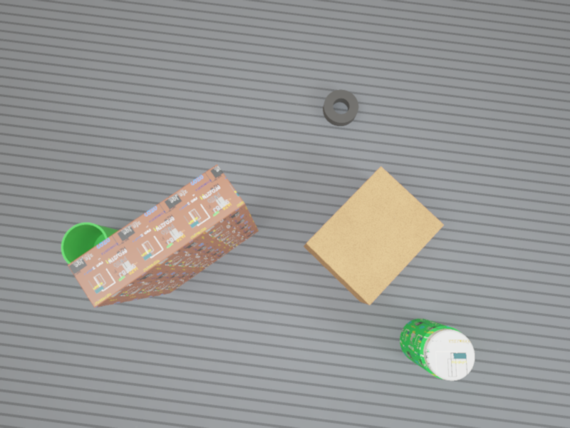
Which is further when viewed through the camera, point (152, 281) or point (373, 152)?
point (373, 152)

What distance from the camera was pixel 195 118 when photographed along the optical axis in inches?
30.64

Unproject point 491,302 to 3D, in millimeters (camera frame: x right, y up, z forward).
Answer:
(381, -164, 734)

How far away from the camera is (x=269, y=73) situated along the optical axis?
79.4 centimetres

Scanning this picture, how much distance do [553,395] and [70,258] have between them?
0.868 meters

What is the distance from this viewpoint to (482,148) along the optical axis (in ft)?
2.548

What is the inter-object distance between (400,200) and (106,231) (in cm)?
49.0

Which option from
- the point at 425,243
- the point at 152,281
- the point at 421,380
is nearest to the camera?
the point at 152,281

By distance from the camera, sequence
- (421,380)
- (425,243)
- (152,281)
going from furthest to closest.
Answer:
1. (421,380)
2. (425,243)
3. (152,281)

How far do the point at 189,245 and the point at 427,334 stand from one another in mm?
394

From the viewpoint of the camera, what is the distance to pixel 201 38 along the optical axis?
2.634 ft

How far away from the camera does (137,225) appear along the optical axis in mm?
445

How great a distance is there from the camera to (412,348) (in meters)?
0.644

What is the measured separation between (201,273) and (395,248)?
0.349 m

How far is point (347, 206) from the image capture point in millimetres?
672

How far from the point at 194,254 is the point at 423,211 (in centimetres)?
38.6

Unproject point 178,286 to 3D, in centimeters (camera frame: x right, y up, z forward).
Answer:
(-19.2, -13.1, 71.7)

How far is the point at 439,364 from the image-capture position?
1.935 ft

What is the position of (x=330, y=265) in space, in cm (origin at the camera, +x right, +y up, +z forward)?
(7.5, -8.4, 65.7)

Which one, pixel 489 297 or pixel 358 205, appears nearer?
pixel 358 205

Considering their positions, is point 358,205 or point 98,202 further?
point 98,202

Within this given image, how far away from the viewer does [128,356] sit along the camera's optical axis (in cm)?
71.2

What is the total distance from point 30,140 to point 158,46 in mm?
309
